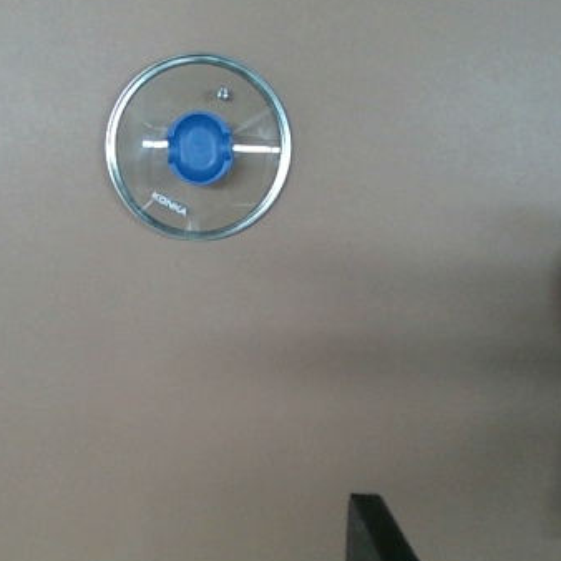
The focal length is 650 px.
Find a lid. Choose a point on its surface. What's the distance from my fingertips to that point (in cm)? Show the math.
Where the fingertips would meet: pixel (159, 530), depth ≈ 16.4 cm
Lid: pixel (200, 130), depth ≈ 55.5 cm
Forward = object depth - fingertip depth = 55.5 - 16.4 = 39.1 cm
Right of the fingertips ≈ 1.1 cm
Down from the fingertips ≈ -19.8 cm
Distance = √(forward² + right² + down²) = √(39.1² + 1.1² + (-19.8)²) = 43.8 cm
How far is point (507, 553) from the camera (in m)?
0.694
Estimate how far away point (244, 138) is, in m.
0.610
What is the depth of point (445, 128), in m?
0.612
